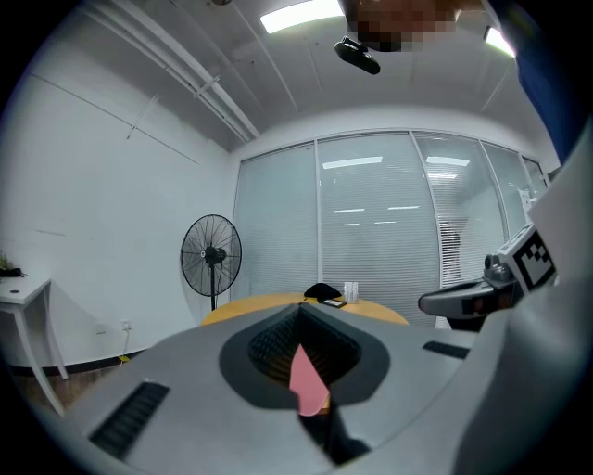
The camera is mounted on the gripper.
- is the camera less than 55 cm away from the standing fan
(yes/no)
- no
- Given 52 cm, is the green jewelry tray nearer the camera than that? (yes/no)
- no green jewelry tray in view
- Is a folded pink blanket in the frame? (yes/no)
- no
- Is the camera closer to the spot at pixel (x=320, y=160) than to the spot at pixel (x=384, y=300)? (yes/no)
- no
